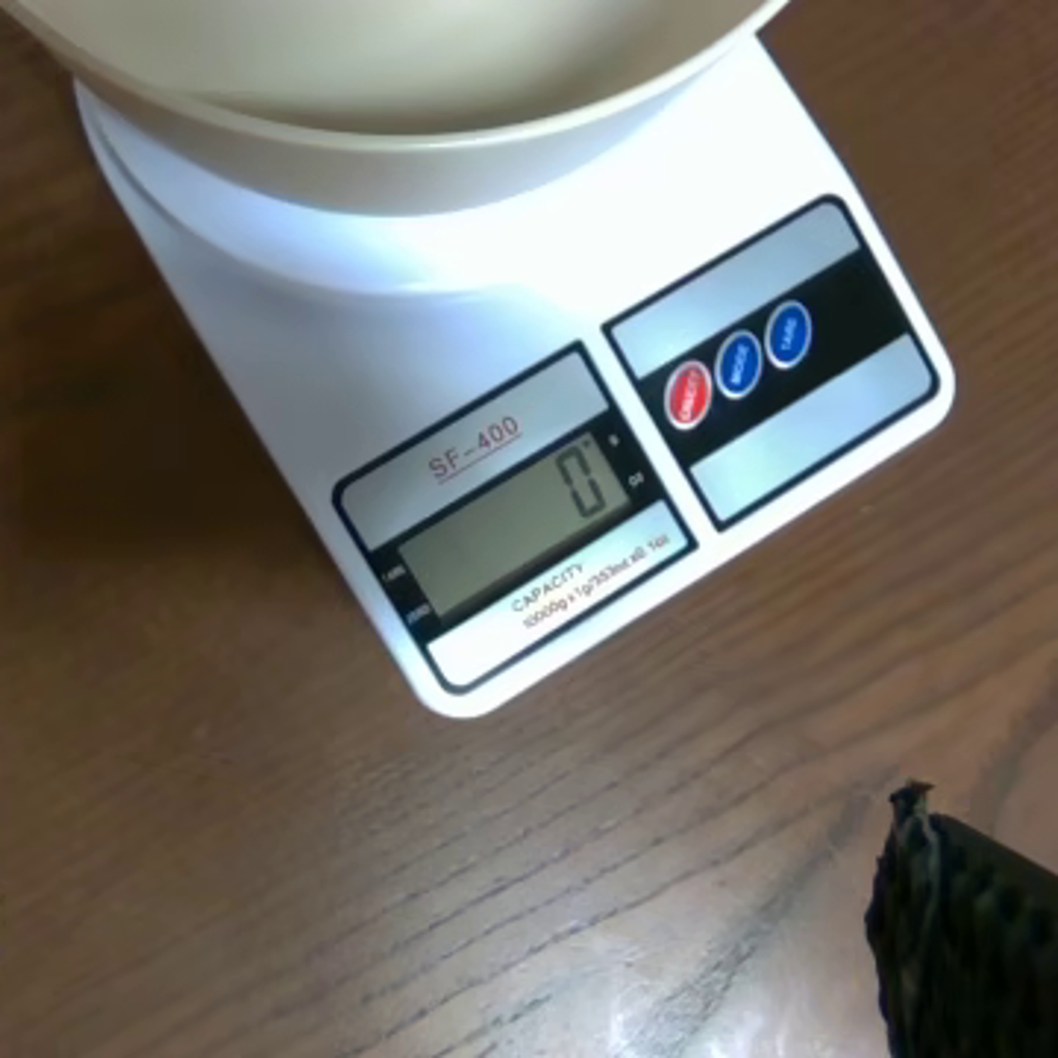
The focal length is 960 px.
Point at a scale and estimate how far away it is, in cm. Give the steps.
Pixel: (568, 377)
Opposite edges: (250, 421), (791, 94)
Size in the image = √((791 − 250)² + (421 − 94)²) = 632 px
True size ≈ 14.9 cm
Distance = focal length × true size ÷ size in the image = 960 × 14.9 ÷ 632 = 22.6 cm
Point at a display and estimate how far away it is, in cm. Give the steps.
Pixel: (562, 498)
Opposite edges: (417, 582), (610, 469)
Size in the image = √((610 − 417)² + (582 − 469)²) = 224 px
True size ≈ 5.1 cm
Distance = focal length × true size ÷ size in the image = 960 × 5.1 ÷ 224 = 21.9 cm
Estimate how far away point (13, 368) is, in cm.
23.2
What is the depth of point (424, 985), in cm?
22.1
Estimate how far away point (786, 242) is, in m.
0.223
